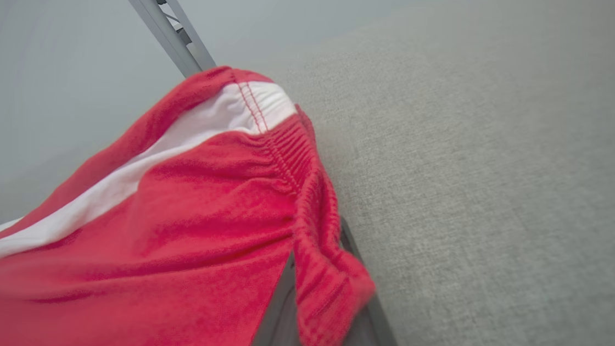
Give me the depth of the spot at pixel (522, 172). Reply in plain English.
Measured from the camera, the spot at pixel (522, 172) is 0.101 meters away.
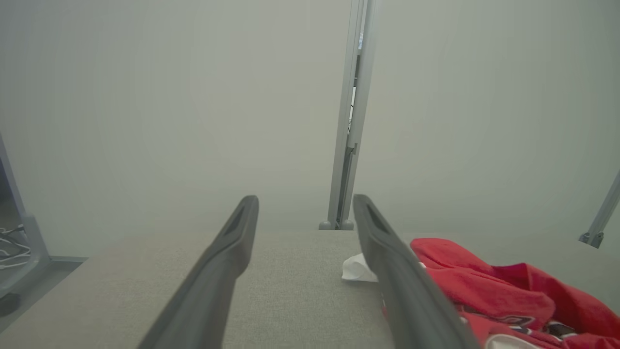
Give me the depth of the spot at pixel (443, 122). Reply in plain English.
Measured from the camera, the spot at pixel (443, 122) is 0.710 meters away.
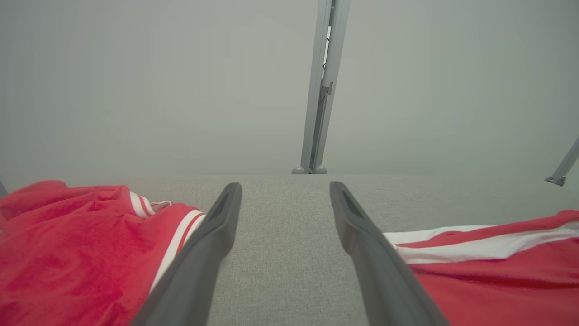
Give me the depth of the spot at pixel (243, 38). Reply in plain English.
Measured from the camera, the spot at pixel (243, 38) is 0.533 meters away.
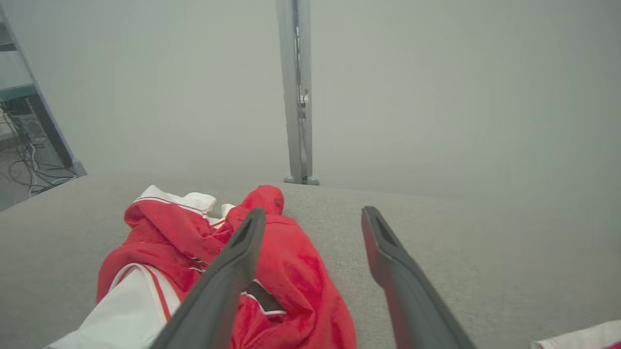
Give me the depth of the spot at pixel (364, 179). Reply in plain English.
Measured from the camera, the spot at pixel (364, 179) is 0.740 meters away.
